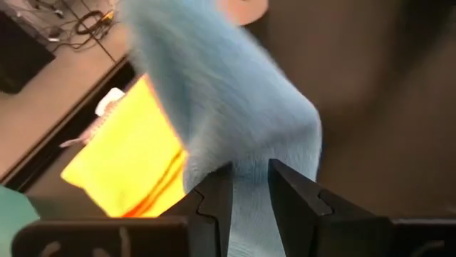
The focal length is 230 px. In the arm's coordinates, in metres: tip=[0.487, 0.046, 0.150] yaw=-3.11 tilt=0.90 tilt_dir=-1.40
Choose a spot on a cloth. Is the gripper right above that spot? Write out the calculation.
Cloth: pixel (244, 120)
Going straight down, the gripper lands at: (251, 173)
Error right in the picture ≈ 0.000 m
Error up in the picture ≈ 0.017 m
Picture right, in the arm's axes = (cos(yaw), sin(yaw)) = (cos(-3.11), sin(-3.11)) = (-1.000, -0.032)
Picture up, in the arm's axes = (-sin(yaw), cos(yaw)) = (0.032, -1.000)
Move = error right × picture right + error up × picture up = 0.000 × (-1.000, -0.032) + 0.017 × (0.032, -1.000) = (0.001, -0.017) m
New position = tip + move = (0.487, 0.046) + (0.001, -0.017) = (0.488, 0.029) m
Distance to move = √(0.001² + (-0.017)²) = 0.017 m
Lined up (within 0.02 m)? 0.017 < 0.02, so yes
